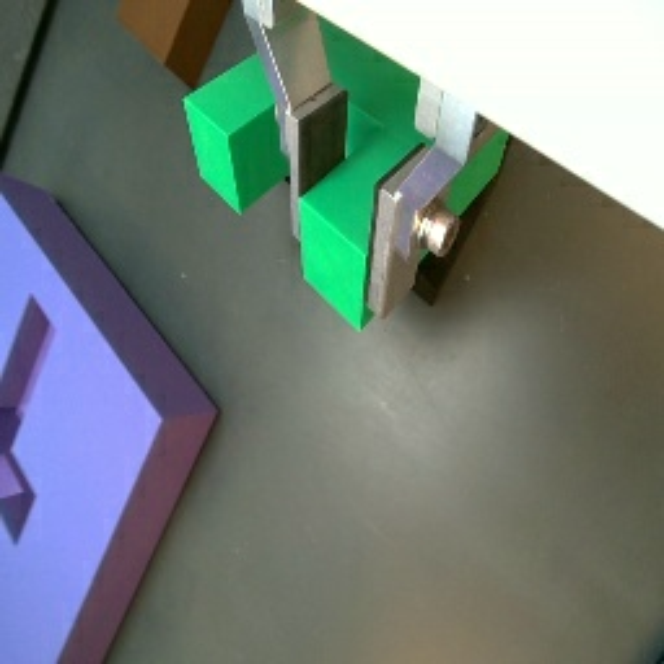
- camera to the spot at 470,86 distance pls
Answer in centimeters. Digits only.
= 7.4
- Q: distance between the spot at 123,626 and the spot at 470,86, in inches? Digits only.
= 13.7
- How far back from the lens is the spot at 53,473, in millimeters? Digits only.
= 258
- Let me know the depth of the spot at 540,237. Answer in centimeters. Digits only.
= 20.1
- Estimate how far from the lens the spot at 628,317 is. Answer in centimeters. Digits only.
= 18.5
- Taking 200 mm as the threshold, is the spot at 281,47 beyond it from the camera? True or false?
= False
